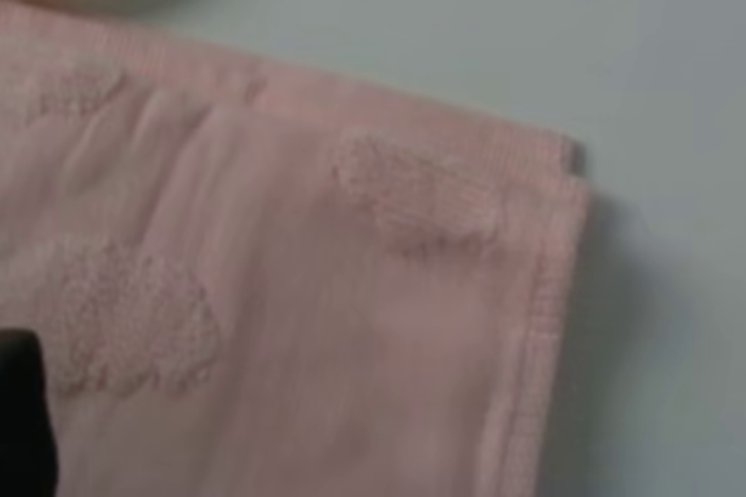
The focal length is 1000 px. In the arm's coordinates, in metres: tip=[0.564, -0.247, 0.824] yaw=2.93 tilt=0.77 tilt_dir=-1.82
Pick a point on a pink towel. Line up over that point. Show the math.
Pink towel: at (307, 298)
Spot straight below the gripper: (361, 411)
Offset right in the image: about -0.012 m
Offset up in the image: about 0.021 m
Image right, in the arm's axes = (cos(yaw), sin(yaw)) = (cos(2.93), sin(2.93)) = (-0.978, 0.210)
Image up, in the arm's axes = (-sin(yaw), cos(yaw)) = (-0.210, -0.978)
Move = offset right * image right + offset up * image up = -0.012 * (-0.978, 0.210) + 0.021 * (-0.210, -0.978) = (0.007, -0.023) m
Goal = tip + move = (0.564, -0.247) + (0.007, -0.023) = (0.571, -0.270) m
Length of the move = sqrt(0.007^2 + (-0.023)^2) = 0.024 m
Lined up before the move (within 0.02 m)? 0.024 >= 0.02, so no
